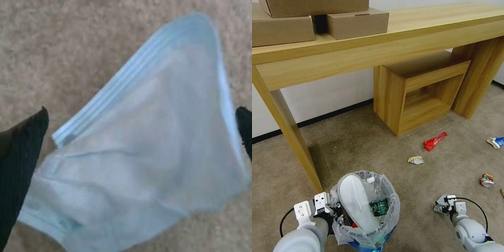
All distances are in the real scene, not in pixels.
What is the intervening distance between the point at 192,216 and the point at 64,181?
0.08 meters

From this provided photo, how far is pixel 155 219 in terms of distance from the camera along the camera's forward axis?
0.468 ft

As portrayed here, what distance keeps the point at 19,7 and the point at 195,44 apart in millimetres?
124

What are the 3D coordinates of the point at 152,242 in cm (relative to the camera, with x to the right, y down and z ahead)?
(1.6, 5.3, 14.1)

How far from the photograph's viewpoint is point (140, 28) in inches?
6.55

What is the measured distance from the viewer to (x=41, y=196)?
0.14m

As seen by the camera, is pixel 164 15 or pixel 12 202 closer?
pixel 12 202

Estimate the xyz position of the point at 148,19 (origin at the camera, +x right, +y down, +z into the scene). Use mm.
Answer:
(17, -59, 168)

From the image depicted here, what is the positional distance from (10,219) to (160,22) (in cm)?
13.8

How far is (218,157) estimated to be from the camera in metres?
0.15

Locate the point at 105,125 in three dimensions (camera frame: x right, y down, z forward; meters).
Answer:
(-0.013, 0.000, 0.148)

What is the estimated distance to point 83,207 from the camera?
13.6cm

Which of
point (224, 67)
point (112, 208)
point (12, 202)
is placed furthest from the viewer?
point (224, 67)

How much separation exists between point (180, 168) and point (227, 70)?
0.07 meters

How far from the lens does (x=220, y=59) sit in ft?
0.53

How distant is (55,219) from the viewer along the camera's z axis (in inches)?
5.35

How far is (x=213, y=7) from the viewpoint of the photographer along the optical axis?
17.7 cm

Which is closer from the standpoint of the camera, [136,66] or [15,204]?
[15,204]

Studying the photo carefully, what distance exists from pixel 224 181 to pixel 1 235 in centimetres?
12.9

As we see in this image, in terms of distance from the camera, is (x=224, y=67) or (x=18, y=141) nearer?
(x=18, y=141)

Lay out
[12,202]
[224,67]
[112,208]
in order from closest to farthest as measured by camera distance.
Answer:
1. [12,202]
2. [112,208]
3. [224,67]

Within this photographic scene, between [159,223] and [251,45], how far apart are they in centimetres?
12.4

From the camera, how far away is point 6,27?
0.15m
